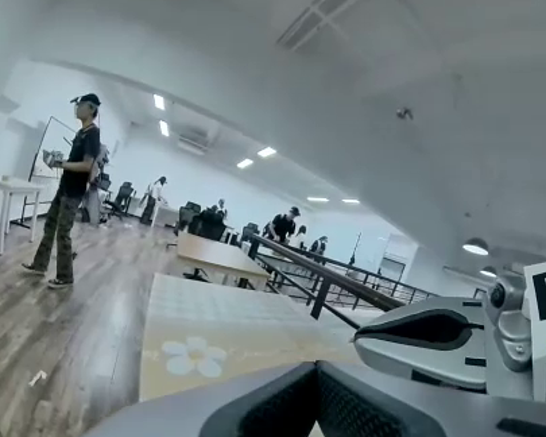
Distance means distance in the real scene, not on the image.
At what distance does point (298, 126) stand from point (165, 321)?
8.882 feet

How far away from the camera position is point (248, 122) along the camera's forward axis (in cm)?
250.0

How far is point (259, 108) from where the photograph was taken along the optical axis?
2502 millimetres

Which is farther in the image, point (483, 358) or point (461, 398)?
point (483, 358)

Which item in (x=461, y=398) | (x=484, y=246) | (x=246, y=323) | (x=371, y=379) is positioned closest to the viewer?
(x=461, y=398)

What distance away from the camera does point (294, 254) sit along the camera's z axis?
5.880 ft

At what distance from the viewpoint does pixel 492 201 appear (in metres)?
2.509

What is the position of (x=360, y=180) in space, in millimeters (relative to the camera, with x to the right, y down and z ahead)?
(1409, -675, 3191)

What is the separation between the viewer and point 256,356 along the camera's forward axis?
0.563 metres

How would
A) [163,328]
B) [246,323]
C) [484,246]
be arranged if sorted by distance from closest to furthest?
1. [163,328]
2. [246,323]
3. [484,246]

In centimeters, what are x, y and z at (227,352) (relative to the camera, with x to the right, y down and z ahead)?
(-15.7, 40.3, 54.7)

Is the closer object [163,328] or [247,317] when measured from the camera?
[163,328]

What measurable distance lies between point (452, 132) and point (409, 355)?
137.07 inches

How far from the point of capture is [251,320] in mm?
811

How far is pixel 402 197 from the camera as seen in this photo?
3396 mm

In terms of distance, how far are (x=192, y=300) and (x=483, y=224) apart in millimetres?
5316

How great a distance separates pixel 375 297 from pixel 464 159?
3.129m

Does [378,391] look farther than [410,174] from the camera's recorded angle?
No

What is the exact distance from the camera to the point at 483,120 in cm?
176.9

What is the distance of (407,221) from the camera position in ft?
12.198

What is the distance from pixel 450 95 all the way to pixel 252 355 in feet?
10.772

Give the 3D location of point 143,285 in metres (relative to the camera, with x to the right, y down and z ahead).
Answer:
(-1.762, 0.810, 2.497)

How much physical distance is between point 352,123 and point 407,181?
1.481m
